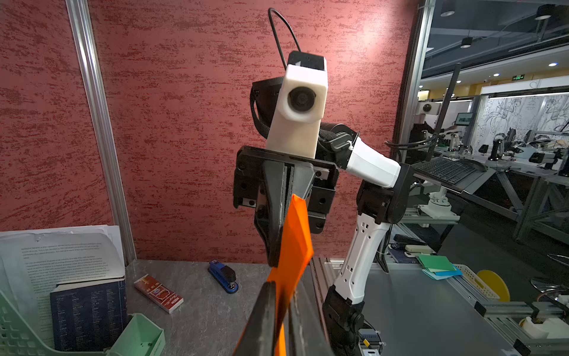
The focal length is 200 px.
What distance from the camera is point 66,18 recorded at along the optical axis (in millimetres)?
557

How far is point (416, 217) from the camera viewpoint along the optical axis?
117.1cm

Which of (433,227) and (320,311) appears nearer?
(320,311)

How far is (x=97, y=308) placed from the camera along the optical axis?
0.450 metres

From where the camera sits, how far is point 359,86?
2.216 feet

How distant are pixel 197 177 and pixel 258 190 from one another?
631 millimetres

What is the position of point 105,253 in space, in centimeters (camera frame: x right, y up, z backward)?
(-40.7, -16.5, -45.9)

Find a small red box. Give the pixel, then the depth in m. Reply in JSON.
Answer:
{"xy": [158, 292], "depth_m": 0.641}

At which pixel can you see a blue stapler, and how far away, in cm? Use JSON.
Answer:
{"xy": [223, 276], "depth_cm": 68.9}

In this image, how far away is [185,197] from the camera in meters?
0.764

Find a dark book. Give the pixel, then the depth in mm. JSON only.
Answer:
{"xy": [89, 314], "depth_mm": 446}

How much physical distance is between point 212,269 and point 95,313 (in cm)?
32.9

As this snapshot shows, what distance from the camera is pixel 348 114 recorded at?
69.9 cm

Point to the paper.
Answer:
(294, 246)

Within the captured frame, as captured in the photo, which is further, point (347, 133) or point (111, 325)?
point (111, 325)

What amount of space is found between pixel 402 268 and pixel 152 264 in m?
0.988

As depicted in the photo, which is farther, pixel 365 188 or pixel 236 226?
pixel 236 226

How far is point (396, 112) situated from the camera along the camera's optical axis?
0.700m

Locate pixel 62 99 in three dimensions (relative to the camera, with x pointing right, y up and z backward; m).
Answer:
(-0.612, 0.200, -0.556)

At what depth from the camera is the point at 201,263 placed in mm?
795

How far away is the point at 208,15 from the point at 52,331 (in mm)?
856
